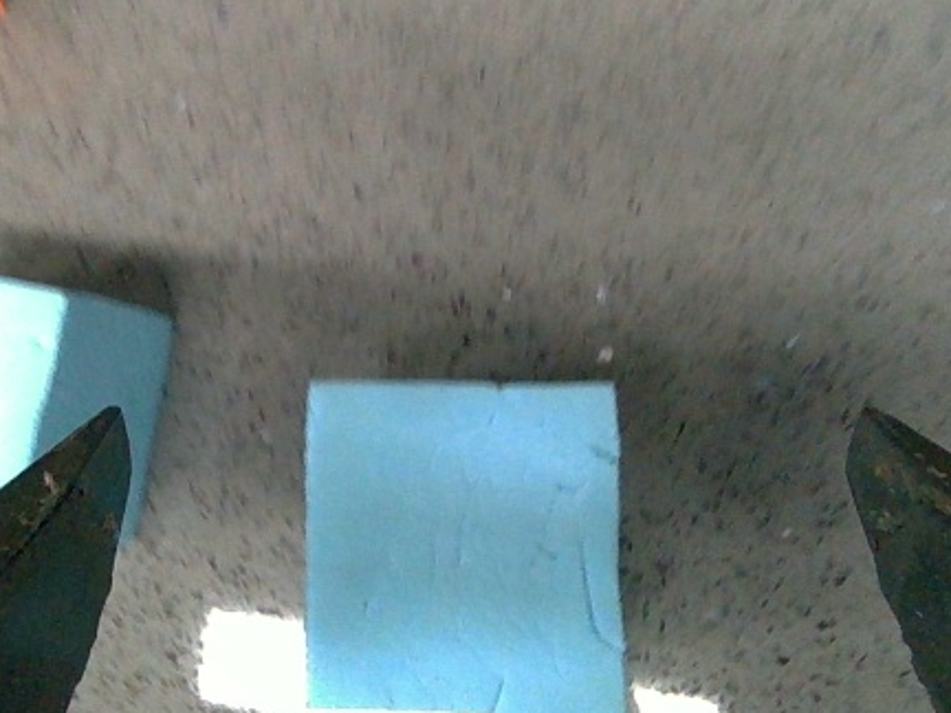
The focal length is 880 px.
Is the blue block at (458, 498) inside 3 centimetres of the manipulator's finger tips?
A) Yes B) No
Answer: B) No
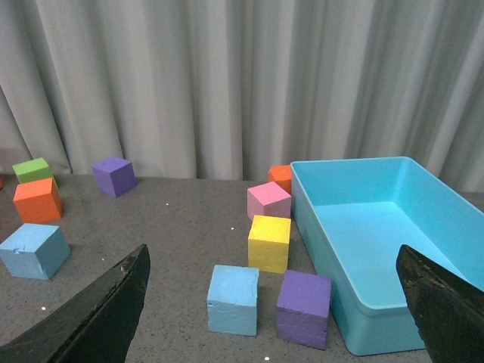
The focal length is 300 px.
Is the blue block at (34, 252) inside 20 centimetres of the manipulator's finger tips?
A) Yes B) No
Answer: B) No
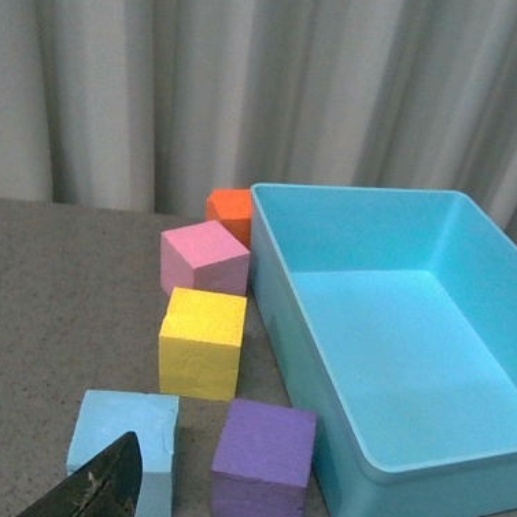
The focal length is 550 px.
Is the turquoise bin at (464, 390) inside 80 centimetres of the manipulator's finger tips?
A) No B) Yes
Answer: B) Yes
